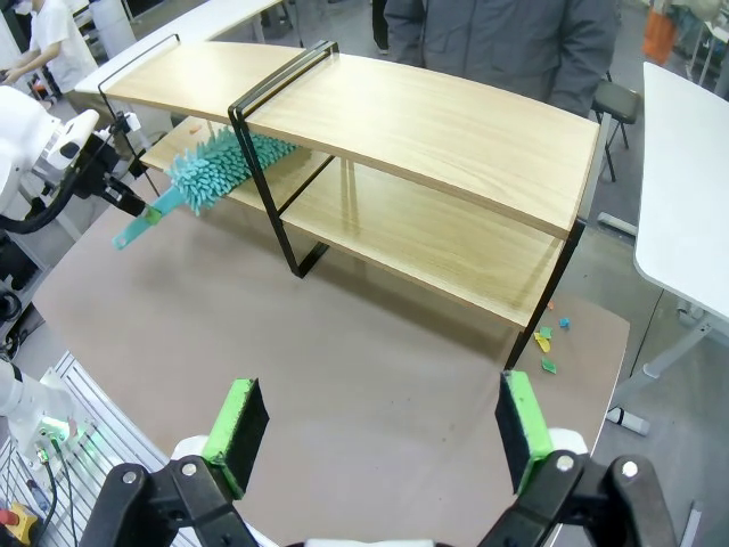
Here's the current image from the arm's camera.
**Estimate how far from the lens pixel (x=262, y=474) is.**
55.7 cm

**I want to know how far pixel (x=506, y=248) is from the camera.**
55.0 cm

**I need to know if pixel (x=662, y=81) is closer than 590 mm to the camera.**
no

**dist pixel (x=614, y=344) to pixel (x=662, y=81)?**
116.9 cm

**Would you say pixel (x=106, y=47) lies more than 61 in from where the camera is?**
yes

